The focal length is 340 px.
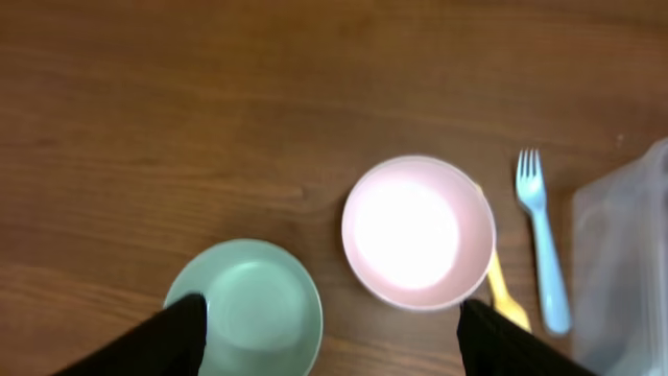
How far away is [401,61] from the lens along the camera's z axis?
36.5 centimetres

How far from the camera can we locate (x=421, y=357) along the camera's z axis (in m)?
0.288

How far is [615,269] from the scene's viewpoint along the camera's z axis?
0.236 m

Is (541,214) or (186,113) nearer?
(541,214)

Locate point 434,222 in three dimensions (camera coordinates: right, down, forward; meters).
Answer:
(0.092, 0.031, 0.312)

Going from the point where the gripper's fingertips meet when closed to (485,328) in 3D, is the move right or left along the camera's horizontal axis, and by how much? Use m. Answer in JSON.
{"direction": "right", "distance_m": 0.036}

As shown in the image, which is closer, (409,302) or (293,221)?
(409,302)

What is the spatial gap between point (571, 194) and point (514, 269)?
0.096 meters

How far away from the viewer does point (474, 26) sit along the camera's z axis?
376mm

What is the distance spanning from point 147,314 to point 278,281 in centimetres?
12.1

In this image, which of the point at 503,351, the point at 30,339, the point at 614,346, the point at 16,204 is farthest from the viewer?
the point at 16,204

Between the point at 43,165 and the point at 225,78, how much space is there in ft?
0.667

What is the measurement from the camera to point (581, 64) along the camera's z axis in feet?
1.184

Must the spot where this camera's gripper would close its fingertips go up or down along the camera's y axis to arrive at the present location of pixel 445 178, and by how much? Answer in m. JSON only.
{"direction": "up", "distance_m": 0.043}

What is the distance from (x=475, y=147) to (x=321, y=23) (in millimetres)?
216

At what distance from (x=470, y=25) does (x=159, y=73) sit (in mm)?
347

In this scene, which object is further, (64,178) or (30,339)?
(64,178)

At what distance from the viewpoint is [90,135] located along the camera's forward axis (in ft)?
1.140

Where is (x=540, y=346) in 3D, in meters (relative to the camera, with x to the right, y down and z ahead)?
(0.040, 0.031, 0.066)

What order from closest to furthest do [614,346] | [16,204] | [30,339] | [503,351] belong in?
[503,351]
[614,346]
[30,339]
[16,204]

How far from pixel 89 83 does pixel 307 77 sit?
9.35 inches

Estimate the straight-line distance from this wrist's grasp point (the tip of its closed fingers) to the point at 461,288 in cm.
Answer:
19.7

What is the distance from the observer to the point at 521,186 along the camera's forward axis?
31.9cm

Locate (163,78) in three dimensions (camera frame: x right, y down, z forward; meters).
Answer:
(-0.186, -0.119, 0.364)

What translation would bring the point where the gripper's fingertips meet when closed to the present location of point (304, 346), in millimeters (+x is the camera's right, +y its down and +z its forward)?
(-24, 94, 178)

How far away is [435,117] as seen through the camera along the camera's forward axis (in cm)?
34.7

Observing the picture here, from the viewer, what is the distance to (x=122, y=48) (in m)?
0.375
